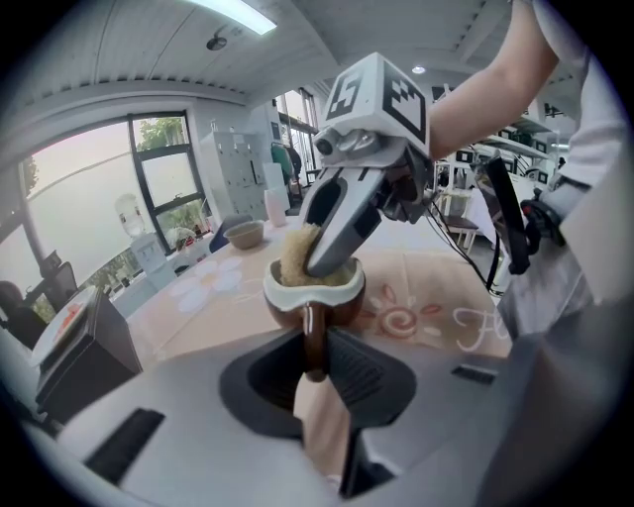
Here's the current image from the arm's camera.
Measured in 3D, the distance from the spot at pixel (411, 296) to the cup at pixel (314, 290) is 140 millimeters.
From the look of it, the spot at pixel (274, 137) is 2902 millimeters from the camera.
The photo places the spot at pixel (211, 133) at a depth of 1491 millimeters.
